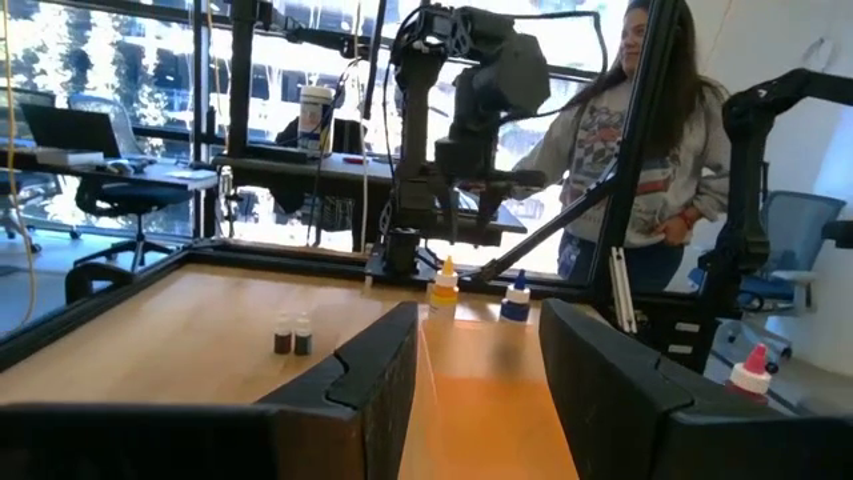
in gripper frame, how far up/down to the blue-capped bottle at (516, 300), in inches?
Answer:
Down 7.3 inches.
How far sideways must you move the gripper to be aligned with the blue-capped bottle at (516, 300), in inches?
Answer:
Right 3.6 inches.
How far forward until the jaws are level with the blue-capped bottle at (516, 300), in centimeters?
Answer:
37.2 centimeters.
